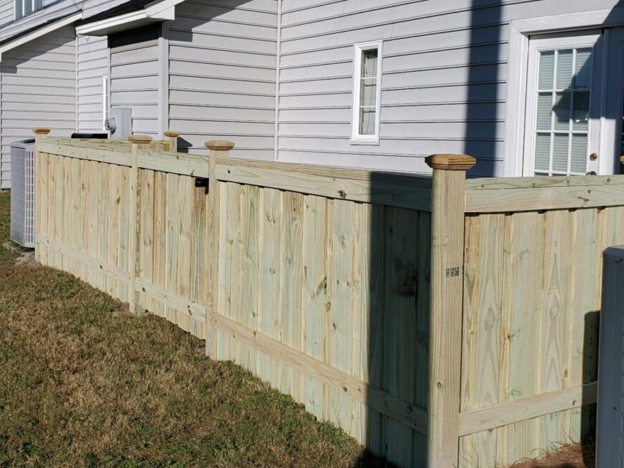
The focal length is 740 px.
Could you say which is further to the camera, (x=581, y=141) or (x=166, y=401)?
(x=581, y=141)

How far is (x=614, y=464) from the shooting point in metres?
3.12

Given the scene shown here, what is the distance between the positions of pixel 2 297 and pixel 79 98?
9977mm

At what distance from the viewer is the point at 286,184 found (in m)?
4.57

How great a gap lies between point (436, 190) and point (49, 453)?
245 cm

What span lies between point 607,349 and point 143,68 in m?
7.63

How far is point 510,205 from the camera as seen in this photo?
145 inches

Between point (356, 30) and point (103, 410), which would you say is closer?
point (103, 410)

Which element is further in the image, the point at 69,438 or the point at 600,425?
the point at 69,438

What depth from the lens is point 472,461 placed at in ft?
12.5

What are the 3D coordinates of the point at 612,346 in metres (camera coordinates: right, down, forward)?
(1.18, 0.44, 3.09)

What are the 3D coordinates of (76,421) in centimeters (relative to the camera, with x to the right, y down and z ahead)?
(-139, 111, 438)

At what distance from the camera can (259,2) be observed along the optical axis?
956 centimetres

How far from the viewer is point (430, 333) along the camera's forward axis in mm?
3584

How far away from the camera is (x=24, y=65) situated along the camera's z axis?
1542 centimetres

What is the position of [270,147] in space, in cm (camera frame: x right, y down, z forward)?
(-56, -117, 998)

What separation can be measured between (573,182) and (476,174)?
348 centimetres

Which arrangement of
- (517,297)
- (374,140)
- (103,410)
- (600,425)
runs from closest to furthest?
(600,425)
(517,297)
(103,410)
(374,140)

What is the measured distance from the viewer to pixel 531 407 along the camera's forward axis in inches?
156

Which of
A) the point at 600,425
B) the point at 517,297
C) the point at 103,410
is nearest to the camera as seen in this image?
the point at 600,425

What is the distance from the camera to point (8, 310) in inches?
265

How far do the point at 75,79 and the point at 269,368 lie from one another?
13.0m

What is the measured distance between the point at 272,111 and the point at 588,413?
21.4 feet
